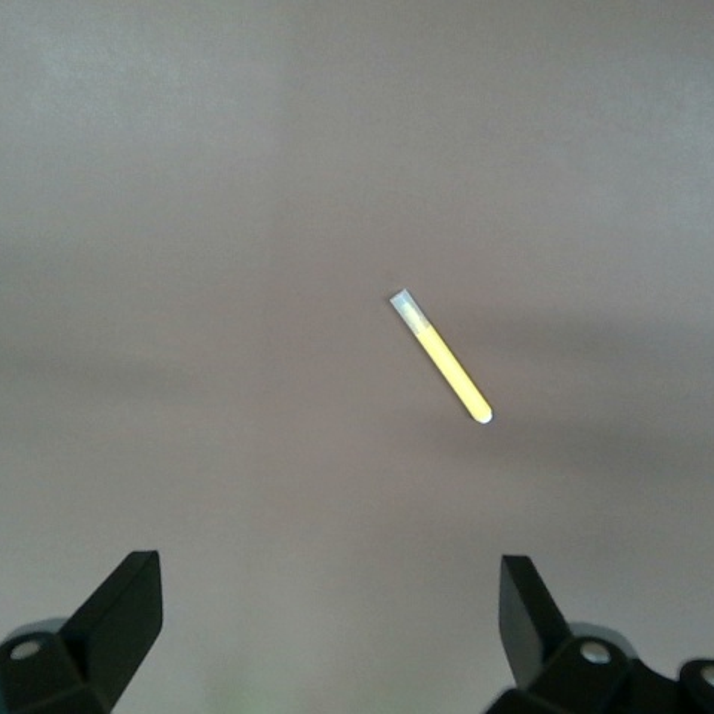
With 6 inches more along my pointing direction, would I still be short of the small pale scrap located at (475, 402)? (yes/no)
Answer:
Yes
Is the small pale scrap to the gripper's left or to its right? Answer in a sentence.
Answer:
To grasp the small pale scrap, the jaws have to slide right.
